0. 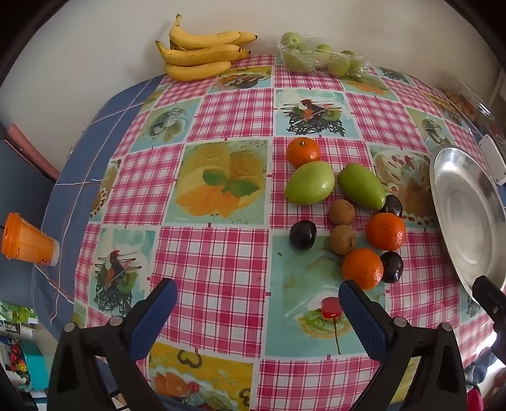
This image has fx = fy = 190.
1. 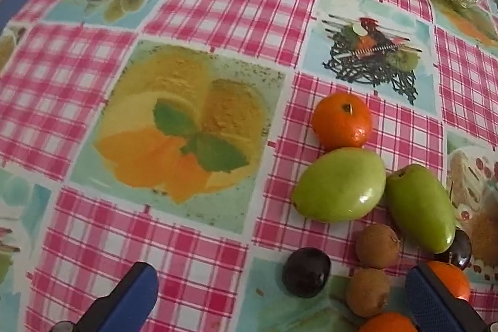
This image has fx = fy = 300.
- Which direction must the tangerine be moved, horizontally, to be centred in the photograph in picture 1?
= left
